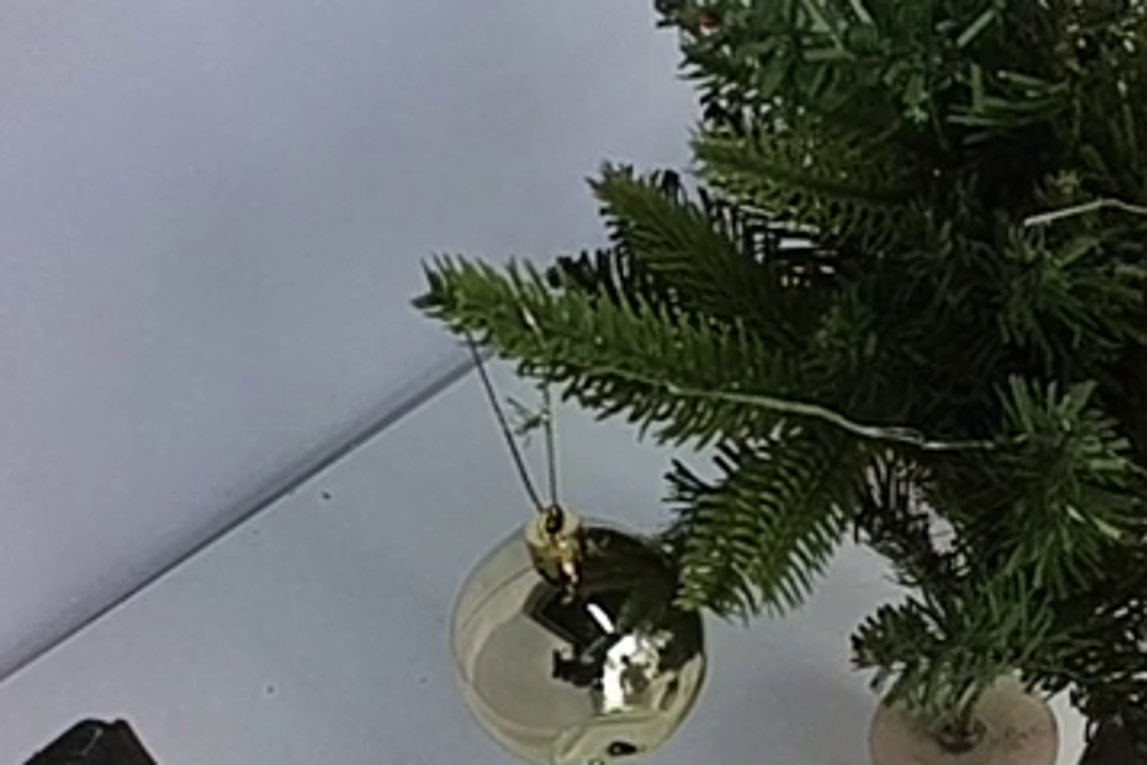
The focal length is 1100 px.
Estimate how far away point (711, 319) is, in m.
0.216
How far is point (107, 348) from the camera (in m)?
0.541
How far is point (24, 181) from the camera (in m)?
0.486
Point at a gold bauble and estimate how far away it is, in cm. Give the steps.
Pixel: (579, 657)
Endpoints: (454, 646), (702, 646)
Span in the image = 702 - 454 = 248 px
Real span ~ 5.3 cm
Distance from the camera = focal length * real span / span in the image = 1100 * 5.3 / 248 = 23.5 cm
